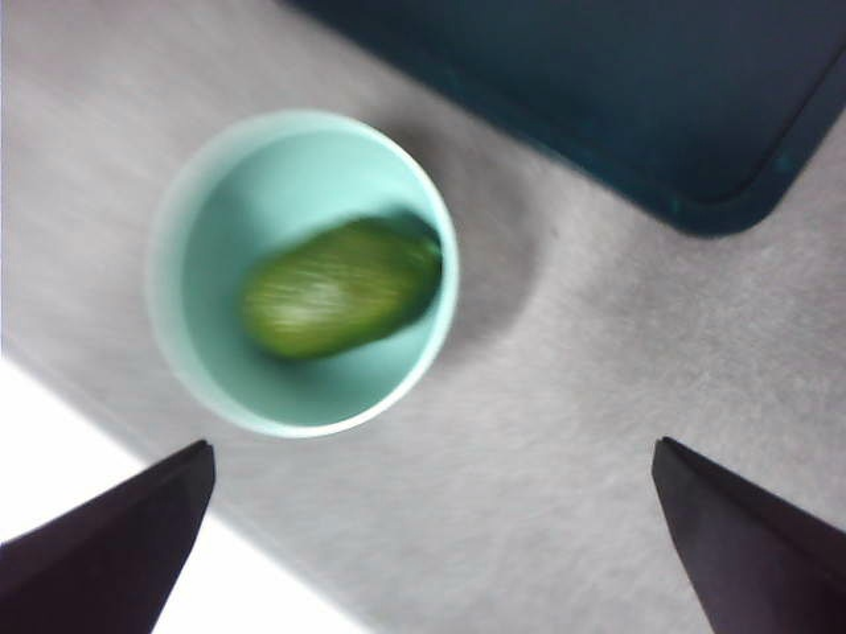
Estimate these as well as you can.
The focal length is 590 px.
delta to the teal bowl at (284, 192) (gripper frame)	3 in left, 1 in up and 6 in forward
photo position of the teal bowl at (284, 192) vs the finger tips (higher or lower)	higher
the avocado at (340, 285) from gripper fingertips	5 in
